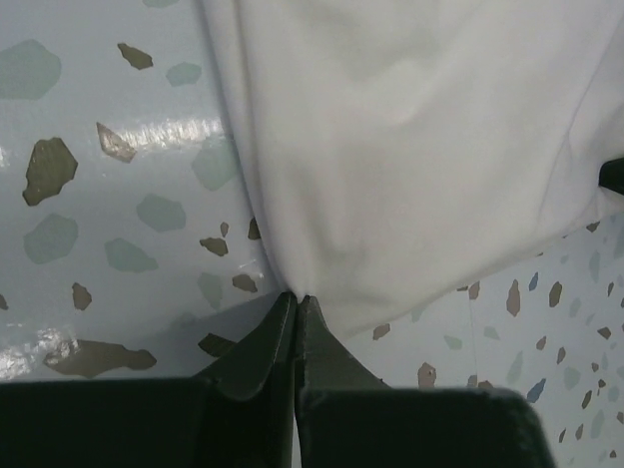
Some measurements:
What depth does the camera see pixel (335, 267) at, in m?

Approx. 0.155 m

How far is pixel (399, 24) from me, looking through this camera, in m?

Approx. 0.157 m

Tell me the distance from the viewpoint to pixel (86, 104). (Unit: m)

Approx. 0.117 m

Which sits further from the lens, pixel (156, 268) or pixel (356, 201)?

Pixel (356, 201)

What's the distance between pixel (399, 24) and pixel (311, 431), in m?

Approx. 0.165 m

